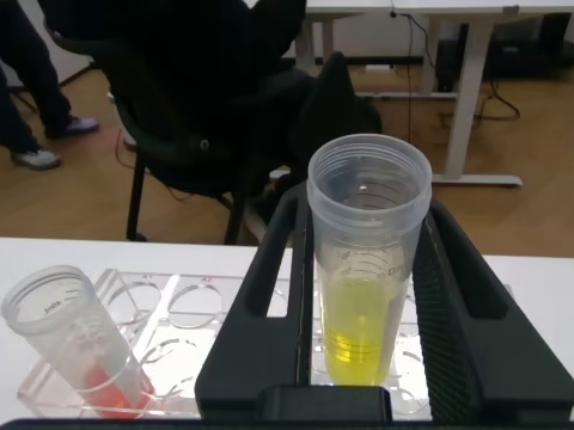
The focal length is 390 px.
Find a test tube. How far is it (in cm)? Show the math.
Location: (53, 309)
Opposite edges: (56, 371), (109, 318)
Size in pixels = √((109 - 56)² + (371 - 318)²) = 75 px
Physical size ≈ 3.1 cm
Depth = focal length × physical size / size in pixels = 390 × 3.1 / 75 = 16.1 cm
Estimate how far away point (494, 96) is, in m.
2.354
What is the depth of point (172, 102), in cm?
76.9
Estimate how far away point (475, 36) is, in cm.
126.0
